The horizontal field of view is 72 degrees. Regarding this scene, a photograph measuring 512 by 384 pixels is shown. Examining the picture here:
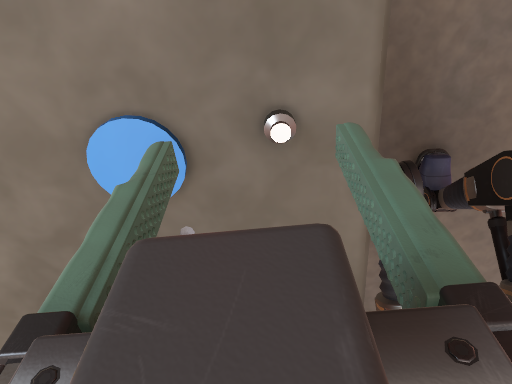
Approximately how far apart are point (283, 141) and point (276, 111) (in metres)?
0.021

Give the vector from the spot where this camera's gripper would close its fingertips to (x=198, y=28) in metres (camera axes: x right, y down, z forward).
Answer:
(-0.034, -0.077, 0.043)

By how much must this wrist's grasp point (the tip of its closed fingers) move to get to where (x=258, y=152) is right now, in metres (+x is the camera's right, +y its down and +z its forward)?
(0.002, -0.008, 0.088)

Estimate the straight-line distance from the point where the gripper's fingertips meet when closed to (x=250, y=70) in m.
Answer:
0.080

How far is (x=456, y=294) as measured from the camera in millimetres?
74

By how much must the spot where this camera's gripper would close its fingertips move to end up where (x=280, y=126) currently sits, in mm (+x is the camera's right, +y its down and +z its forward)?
(16, -22, 61)

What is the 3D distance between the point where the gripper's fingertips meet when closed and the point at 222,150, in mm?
90

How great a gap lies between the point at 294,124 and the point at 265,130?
0.020m

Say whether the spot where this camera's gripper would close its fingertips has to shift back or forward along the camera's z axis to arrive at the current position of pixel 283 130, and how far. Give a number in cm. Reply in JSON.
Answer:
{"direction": "forward", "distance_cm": 6.3}

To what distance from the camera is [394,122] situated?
105.0cm

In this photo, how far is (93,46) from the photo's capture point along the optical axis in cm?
21.5

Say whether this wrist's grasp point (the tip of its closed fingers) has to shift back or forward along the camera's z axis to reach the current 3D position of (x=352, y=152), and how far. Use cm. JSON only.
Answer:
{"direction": "back", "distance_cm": 3.1}

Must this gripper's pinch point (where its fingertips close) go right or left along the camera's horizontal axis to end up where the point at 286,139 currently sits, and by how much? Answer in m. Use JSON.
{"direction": "right", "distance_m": 0.021}

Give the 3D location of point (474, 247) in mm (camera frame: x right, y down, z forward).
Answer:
(822, 209, 1323)

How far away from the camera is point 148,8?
204mm

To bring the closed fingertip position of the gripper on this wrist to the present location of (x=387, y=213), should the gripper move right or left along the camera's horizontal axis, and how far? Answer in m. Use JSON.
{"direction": "right", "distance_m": 0.039}

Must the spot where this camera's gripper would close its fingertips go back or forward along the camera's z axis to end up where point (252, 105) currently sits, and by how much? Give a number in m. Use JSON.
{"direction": "forward", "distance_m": 0.069}

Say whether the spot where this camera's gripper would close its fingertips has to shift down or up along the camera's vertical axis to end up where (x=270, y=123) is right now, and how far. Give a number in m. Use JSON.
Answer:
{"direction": "up", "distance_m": 0.025}

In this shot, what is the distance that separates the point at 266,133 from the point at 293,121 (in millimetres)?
20

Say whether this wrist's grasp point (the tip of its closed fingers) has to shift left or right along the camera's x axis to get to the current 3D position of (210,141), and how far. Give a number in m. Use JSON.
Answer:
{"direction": "left", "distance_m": 0.032}
